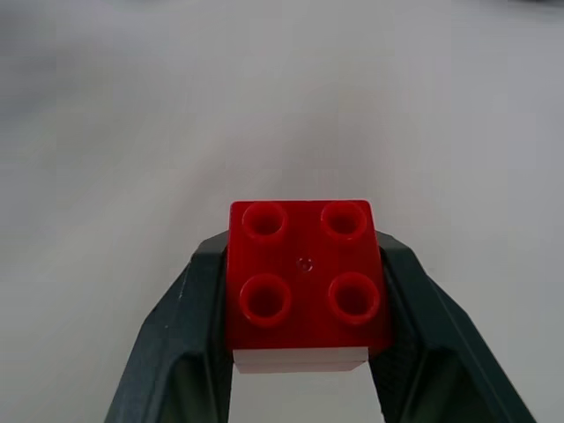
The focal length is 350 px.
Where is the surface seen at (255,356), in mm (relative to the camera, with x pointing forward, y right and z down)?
(70, -4, 30)

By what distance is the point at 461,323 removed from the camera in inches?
2.37

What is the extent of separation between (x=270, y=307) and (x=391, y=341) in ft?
0.078

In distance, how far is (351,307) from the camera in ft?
0.225

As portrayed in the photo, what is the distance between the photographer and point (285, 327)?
0.216 ft

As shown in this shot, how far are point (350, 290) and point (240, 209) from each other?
0.093ft

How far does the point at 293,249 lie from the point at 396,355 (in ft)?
0.091

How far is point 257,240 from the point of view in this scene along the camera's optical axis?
0.071m

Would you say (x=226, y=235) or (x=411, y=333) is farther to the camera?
(x=226, y=235)

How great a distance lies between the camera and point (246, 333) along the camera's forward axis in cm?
6.6

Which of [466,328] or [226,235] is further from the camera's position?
[226,235]

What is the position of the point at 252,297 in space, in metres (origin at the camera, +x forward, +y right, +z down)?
(0.067, -0.005, 0.017)

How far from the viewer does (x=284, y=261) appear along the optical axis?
7.1 cm

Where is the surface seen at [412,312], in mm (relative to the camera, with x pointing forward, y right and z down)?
(61, 24, 18)

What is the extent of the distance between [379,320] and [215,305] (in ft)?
0.102

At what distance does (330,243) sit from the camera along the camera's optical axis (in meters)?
0.072

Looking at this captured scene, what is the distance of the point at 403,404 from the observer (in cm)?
6.4

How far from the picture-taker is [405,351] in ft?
0.199
